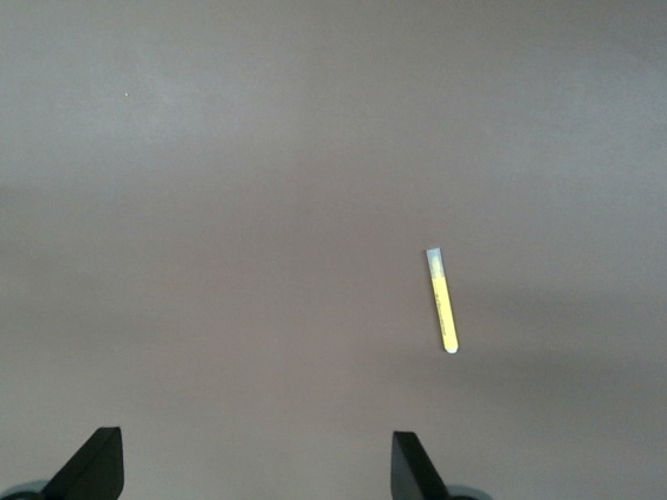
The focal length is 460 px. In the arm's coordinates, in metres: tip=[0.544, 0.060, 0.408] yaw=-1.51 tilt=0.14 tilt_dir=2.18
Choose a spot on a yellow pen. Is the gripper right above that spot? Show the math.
Yellow pen: pixel (444, 304)
Going straight down, the gripper lands at: (320, 260)
Offset right in the picture ≈ 0.151 m
Offset up in the picture ≈ -0.052 m
Picture right, in the arm's axes = (cos(yaw), sin(yaw)) = (cos(-1.51), sin(-1.51)) = (0.061, -0.998)
Picture up, in the arm's axes = (-sin(yaw), cos(yaw)) = (0.998, 0.061)
Move = offset right · picture right + offset up · picture up = 0.151 · (0.061, -0.998) + (-0.052) · (0.998, 0.061) = (-0.043, -0.154) m
Target = tip + move = (0.544, 0.060) + (-0.043, -0.154) = (0.501, -0.094) m
Length of the move = √((-0.043)² + (-0.154)²) = 0.160 m
Lined up (within 0.02 m)? 0.160 ≥ 0.02, so no
